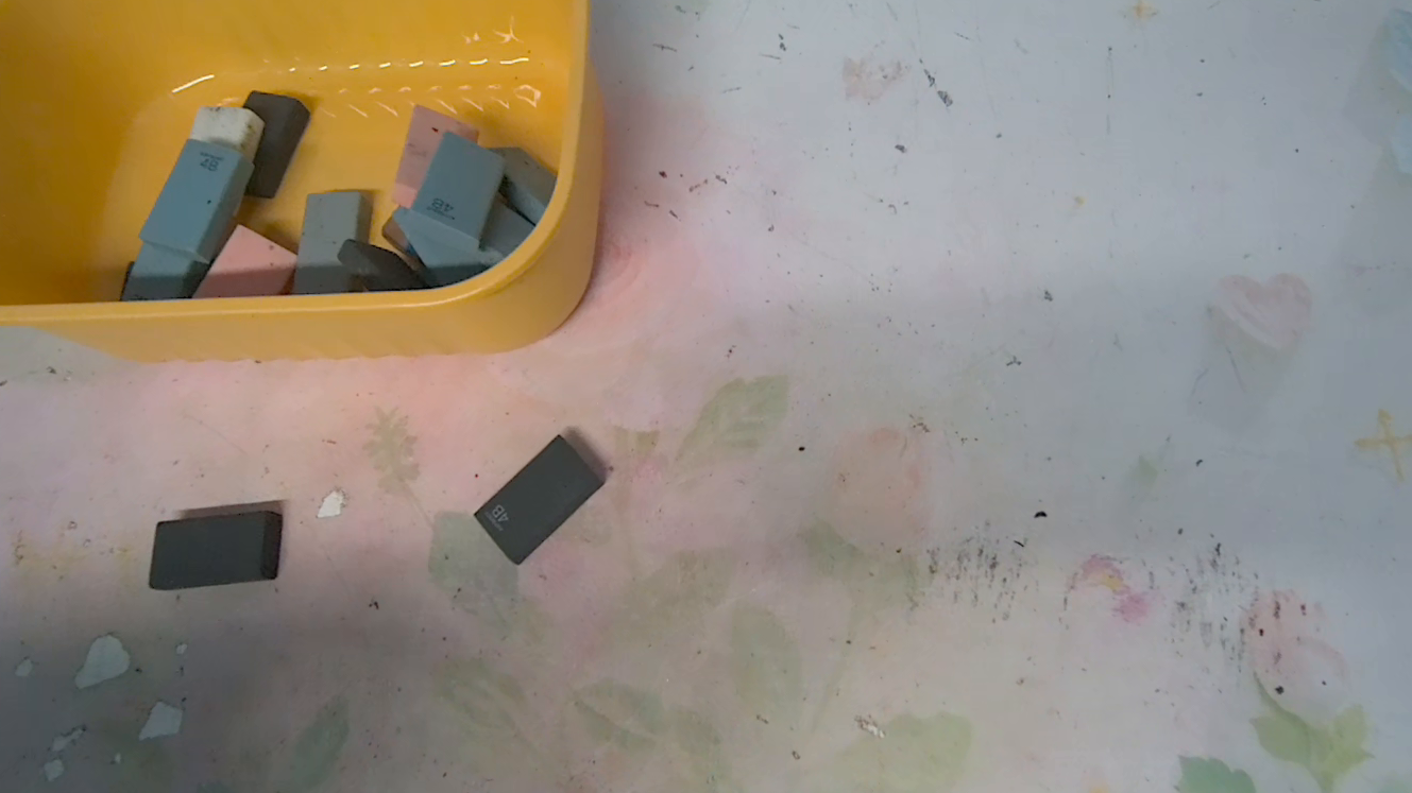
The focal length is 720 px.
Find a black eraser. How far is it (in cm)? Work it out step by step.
Position in the image: (557, 482)
Opposite edges: (495, 540), (582, 458)
Apparent size = sqrt((582 - 495)^2 + (540 - 458)^2) = 120 px
Actual size ≈ 4.4 cm
Depth = focal length * actual size / apparent size = 720 * 4.4 / 120 = 26.4 cm
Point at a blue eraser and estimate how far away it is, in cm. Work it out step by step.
Position in the image: (188, 222)
Opposite edges: (175, 251), (226, 148)
Apparent size = sqrt((226 - 175)^2 + (251 - 148)^2) = 115 px
Actual size ≈ 4.5 cm
Depth = focal length * actual size / apparent size = 720 * 4.5 / 115 = 28.2 cm
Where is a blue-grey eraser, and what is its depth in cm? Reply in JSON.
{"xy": [528, 182], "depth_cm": 30.2}
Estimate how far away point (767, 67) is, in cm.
34.1
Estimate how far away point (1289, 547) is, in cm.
27.3
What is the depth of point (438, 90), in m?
0.342
